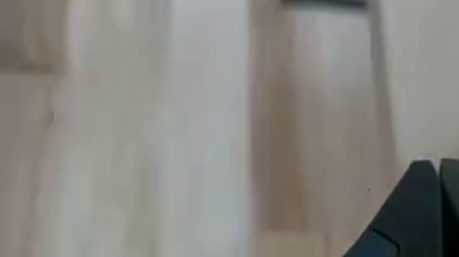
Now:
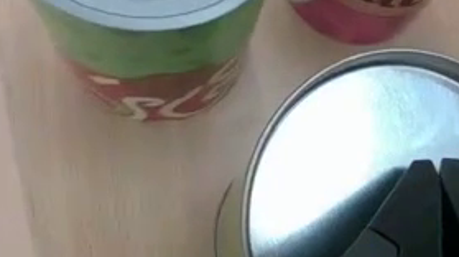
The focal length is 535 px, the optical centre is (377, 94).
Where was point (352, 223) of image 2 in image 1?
moved
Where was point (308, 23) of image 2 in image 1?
out of view
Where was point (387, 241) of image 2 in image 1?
on the gripper
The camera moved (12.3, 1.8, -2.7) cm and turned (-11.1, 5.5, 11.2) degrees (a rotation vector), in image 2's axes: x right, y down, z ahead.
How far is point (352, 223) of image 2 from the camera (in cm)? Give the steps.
Match in image 1: it moved, so can't triangulate
Estimated depth: about 12.1 cm
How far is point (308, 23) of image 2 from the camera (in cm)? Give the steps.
Match in image 1: out of view, so can't triangulate
Estimated depth: about 20.7 cm
